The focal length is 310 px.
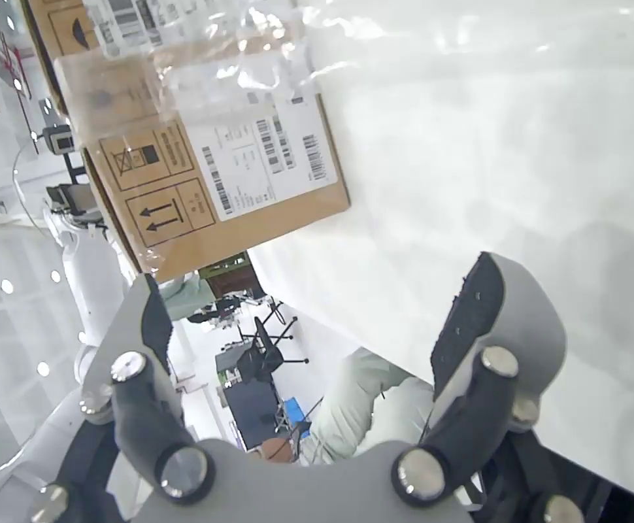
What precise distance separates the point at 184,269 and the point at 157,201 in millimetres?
47

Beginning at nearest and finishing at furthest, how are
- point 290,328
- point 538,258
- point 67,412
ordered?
point 538,258 → point 67,412 → point 290,328

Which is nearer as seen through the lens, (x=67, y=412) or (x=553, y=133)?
(x=553, y=133)

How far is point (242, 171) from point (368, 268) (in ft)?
0.437

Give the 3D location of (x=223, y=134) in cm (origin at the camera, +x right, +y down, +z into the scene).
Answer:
(-6.3, -8.3, 20.2)

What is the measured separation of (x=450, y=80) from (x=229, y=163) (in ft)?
0.461

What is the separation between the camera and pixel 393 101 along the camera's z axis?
0.167 m

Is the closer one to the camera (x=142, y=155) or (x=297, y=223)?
(x=142, y=155)

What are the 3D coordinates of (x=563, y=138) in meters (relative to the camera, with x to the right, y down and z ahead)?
(0.083, -0.041, 0.101)

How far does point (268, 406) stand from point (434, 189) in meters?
5.073

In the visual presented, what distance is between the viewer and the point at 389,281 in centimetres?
25.1

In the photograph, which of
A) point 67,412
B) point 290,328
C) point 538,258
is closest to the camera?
point 538,258

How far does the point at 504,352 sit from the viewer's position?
7.3 cm

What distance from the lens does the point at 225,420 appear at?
5.021m

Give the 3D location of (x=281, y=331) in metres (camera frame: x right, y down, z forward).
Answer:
(-0.448, 0.817, 3.632)

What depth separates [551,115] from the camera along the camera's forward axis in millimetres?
101

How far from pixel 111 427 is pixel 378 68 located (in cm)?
19.2

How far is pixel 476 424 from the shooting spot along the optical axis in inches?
2.48

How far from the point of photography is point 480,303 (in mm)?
86

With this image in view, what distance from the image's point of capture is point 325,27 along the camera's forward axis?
19.2 centimetres

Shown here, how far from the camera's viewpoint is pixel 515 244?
135 mm

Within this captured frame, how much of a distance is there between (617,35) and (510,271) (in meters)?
0.071

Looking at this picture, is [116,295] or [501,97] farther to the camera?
[116,295]
